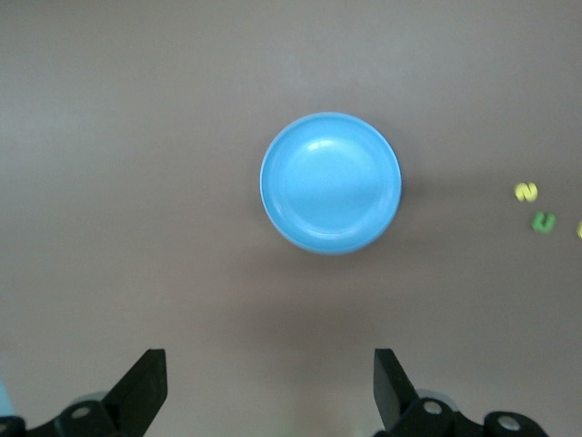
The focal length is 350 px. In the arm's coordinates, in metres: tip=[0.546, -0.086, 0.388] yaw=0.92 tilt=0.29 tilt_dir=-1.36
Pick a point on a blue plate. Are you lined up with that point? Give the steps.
Blue plate: pixel (330, 170)
Going straight down, the gripper lands at: (335, 186)
Error right in the picture: about -0.008 m
Error up in the picture: about 0.023 m
Picture right, in the arm's axes = (cos(yaw), sin(yaw)) = (cos(0.92), sin(0.92)) = (0.606, 0.796)
Picture up, in the arm's axes = (-sin(yaw), cos(yaw)) = (-0.796, 0.606)
Move = error right * picture right + error up * picture up = -0.008 * (0.606, 0.796) + 0.023 * (-0.796, 0.606) = (-0.023, 0.008) m
Goal = tip + move = (0.546, -0.086) + (-0.023, 0.008) = (0.523, -0.078) m
Length of the move = sqrt((-0.023)^2 + 0.008^2) = 0.024 m
Lined up (within 0.02 m)? 0.024 >= 0.02, so no
